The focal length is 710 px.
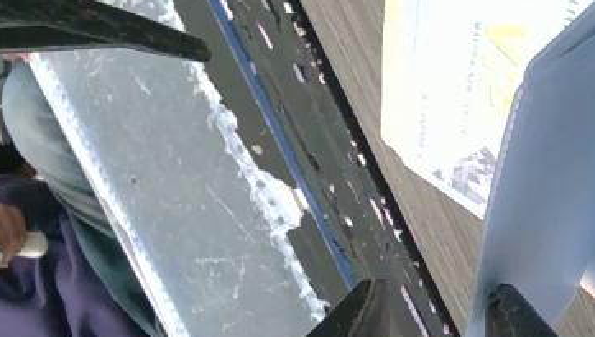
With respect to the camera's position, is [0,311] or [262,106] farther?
[0,311]

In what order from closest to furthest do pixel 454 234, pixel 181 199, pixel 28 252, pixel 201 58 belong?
pixel 201 58 → pixel 454 234 → pixel 181 199 → pixel 28 252

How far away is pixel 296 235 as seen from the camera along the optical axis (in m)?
0.37

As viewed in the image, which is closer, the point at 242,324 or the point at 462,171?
the point at 462,171

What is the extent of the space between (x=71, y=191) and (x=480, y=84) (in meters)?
0.86

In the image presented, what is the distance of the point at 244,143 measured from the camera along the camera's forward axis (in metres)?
0.38

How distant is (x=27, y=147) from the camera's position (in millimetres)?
895

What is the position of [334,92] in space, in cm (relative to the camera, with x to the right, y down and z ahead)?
(1.6, -3.0, 29.2)

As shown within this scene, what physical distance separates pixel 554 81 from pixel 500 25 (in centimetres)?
6.0

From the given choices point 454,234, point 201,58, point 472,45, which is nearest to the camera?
point 472,45

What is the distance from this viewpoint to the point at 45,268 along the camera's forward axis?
1114 millimetres

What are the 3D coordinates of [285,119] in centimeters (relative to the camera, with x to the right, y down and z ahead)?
(-0.4, -2.2, 33.9)

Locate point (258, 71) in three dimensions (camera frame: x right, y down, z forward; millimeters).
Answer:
(-16, -44, 343)

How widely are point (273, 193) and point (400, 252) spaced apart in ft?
0.34

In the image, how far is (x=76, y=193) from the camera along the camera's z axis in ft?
3.22

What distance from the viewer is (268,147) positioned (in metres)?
0.36

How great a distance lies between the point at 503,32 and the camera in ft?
0.58

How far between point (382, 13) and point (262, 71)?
0.11 metres

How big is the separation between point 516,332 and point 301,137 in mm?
235

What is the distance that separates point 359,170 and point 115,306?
0.88m

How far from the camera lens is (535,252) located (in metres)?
0.14

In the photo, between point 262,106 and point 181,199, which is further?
point 181,199

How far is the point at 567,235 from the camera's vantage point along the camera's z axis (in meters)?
0.15
